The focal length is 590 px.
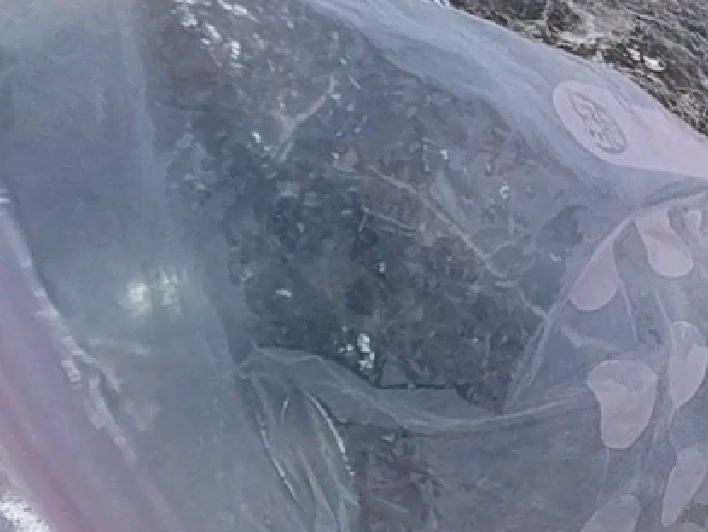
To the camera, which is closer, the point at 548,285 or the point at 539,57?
the point at 548,285

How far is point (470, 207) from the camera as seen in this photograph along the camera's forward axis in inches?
11.54

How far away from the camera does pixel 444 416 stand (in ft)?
0.849

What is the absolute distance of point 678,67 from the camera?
0.342m

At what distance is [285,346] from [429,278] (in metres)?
0.077

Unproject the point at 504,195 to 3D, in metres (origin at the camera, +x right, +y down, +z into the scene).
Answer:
(0.077, -0.037, 0.293)

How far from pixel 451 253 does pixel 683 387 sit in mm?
139

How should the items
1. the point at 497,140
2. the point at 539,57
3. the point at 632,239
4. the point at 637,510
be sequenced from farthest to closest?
the point at 539,57
the point at 497,140
the point at 632,239
the point at 637,510

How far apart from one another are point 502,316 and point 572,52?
0.187 meters

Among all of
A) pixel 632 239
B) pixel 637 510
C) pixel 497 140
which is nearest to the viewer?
pixel 637 510

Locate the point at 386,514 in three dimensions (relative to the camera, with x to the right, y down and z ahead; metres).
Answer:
(0.014, 0.109, 0.242)

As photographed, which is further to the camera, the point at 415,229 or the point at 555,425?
the point at 415,229

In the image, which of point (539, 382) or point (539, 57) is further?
point (539, 57)

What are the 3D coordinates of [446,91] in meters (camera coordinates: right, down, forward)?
(0.050, -0.096, 0.308)

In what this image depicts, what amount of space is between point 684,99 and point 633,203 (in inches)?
4.56

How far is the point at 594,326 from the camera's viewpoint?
268 millimetres

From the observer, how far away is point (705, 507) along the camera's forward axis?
0.824 feet

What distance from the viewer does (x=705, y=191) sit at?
0.294 meters

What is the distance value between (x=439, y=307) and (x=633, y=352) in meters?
0.100

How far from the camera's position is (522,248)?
285mm

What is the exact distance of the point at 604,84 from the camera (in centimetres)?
32.9

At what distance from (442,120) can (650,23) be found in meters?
0.194

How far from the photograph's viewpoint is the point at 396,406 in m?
0.262
